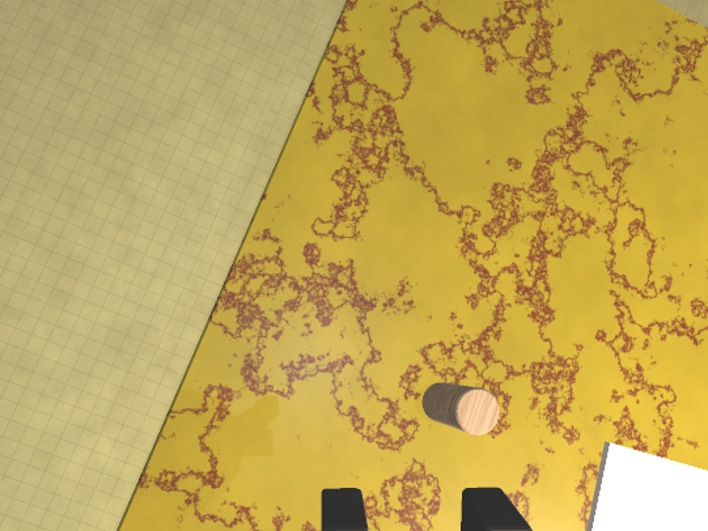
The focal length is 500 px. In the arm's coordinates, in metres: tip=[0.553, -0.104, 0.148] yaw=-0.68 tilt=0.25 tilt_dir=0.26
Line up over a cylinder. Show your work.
Cylinder: at (461, 407)
Going straight down, the gripper lands at: (299, 406)
Error right in the picture: about 0.086 m
Error up in the picture: about 0.003 m
Picture right, in the arm's axes = (cos(yaw), sin(yaw)) = (cos(-0.68), sin(-0.68)) = (0.778, -0.629)
Picture up, in the arm's axes = (-sin(yaw), cos(yaw)) = (0.629, 0.778)
Move = error right * picture right + error up * picture up = 0.086 * (0.778, -0.629) + 0.003 * (0.629, 0.778) = (0.069, -0.052) m
Target = tip + move = (0.553, -0.104) + (0.069, -0.052) = (0.622, -0.156) m
Distance to move = sqrt(0.069^2 + (-0.052)^2) = 0.086 m
Already lined up (within 0.02 m)? 0.086 >= 0.02, so no
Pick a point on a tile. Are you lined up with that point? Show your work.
Tile: at (652, 526)
Going straight down, the gripper lands at: (299, 406)
Error right in the picture: about 0.249 m
Error up in the picture: about -0.090 m
Picture right, in the arm's axes = (cos(yaw), sin(yaw)) = (cos(-0.68), sin(-0.68)) = (0.778, -0.629)
Picture up, in the arm's axes = (-sin(yaw), cos(yaw)) = (0.629, 0.778)
Move = error right * picture right + error up * picture up = 0.249 * (0.778, -0.629) + (-0.090) * (0.629, 0.778) = (0.137, -0.227) m
Target = tip + move = (0.553, -0.104) + (0.137, -0.227) = (0.690, -0.331) m
Distance to move = sqrt(0.137^2 + (-0.227)^2) = 0.265 m
Lined up (within 0.02 m)? 0.265 >= 0.02, so no
